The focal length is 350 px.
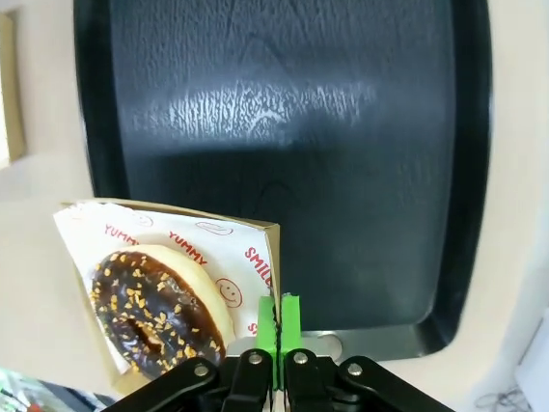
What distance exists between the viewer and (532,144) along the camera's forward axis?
0.233m

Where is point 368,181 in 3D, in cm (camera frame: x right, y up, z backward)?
(6.8, 1.8, -24.9)

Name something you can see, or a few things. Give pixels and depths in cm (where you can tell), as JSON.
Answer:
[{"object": "black tray", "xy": [281, 128], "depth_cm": 24.0}, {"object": "box wall", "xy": [274, 242]}, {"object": "donut", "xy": [160, 307]}]

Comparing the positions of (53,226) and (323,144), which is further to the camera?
(53,226)

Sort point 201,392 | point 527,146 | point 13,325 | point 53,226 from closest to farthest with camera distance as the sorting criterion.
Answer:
point 201,392
point 527,146
point 53,226
point 13,325

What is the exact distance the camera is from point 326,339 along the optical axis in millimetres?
296

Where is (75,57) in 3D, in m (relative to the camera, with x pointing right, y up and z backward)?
(-0.140, 0.107, -0.205)

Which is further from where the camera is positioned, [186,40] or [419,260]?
[419,260]

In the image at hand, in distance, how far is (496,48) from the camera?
8.37 inches

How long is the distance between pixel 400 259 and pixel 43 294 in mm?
359

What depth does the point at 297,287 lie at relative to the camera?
281 millimetres

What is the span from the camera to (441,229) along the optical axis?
25.8cm

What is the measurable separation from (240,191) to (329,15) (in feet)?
0.463

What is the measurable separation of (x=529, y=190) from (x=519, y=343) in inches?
64.54

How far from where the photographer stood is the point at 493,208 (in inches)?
10.02

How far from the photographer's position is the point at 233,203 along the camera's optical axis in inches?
10.22

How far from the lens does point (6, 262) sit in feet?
0.996

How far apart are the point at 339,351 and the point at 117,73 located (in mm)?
296
